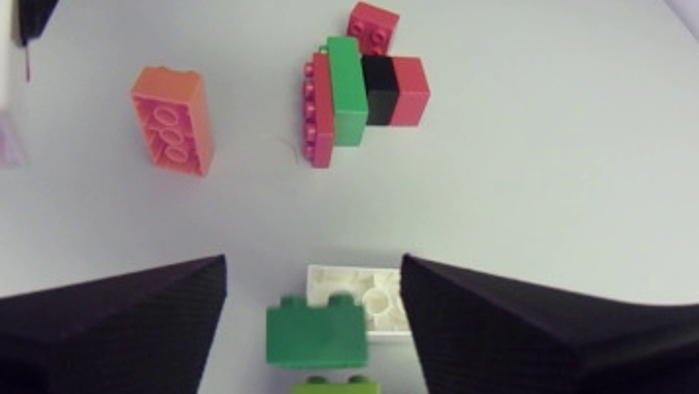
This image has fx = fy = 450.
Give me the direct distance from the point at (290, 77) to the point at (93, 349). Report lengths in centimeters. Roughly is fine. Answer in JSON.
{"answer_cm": 25}
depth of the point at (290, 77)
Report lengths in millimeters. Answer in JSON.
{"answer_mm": 286}
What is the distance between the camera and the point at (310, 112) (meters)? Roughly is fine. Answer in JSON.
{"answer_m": 0.24}
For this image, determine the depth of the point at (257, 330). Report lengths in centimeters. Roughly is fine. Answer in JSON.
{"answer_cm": 20}
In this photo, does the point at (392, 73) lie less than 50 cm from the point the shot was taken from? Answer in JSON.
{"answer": true}
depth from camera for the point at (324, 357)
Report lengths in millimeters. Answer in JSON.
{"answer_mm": 150}
